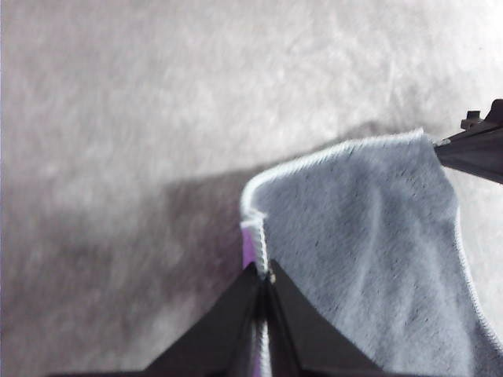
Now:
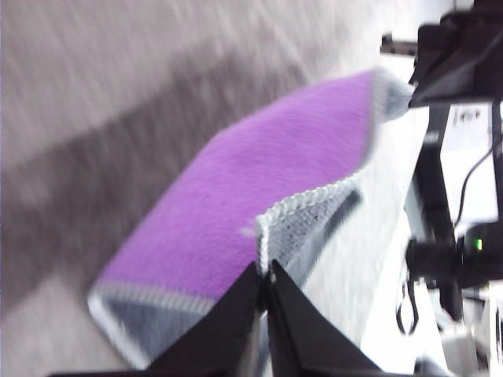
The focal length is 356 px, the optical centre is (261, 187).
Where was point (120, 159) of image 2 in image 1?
hidden
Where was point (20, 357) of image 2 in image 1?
out of view
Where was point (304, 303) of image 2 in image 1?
on the gripper
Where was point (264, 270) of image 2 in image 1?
on the gripper
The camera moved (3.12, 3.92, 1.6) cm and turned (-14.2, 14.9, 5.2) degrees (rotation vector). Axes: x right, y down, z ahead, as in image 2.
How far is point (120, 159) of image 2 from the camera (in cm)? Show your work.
Same point in image 1: hidden, so can't triangulate
Depth by eye ~ 15.4 cm
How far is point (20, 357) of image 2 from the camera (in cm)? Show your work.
Same point in image 1: out of view, so can't triangulate
Depth by eye ~ 12.1 cm
